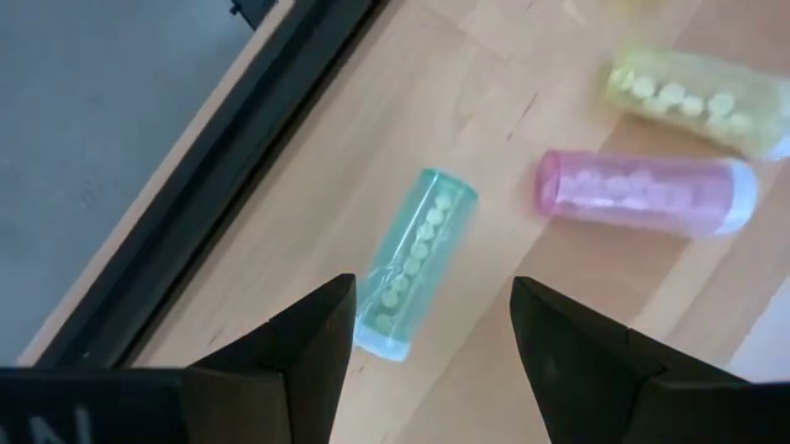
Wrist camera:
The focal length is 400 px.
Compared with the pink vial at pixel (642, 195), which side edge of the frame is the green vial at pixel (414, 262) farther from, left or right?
Right.
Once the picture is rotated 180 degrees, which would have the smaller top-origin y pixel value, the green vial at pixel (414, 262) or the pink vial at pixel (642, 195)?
The green vial.
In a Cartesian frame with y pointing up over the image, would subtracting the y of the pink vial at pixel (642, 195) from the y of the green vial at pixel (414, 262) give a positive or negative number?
Negative.
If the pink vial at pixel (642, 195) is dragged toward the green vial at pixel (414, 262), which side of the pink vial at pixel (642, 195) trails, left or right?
Right.
